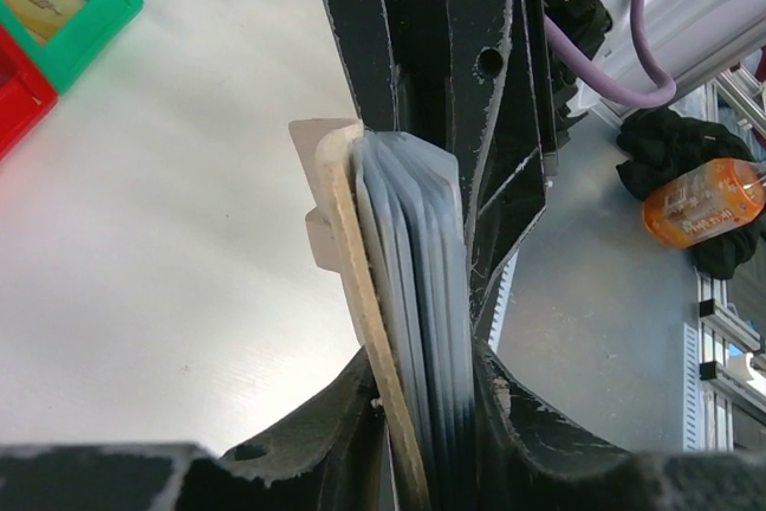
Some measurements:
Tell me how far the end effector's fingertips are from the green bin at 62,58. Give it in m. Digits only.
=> 0.388
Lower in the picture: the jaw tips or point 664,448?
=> point 664,448
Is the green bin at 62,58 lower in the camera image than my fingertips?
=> no
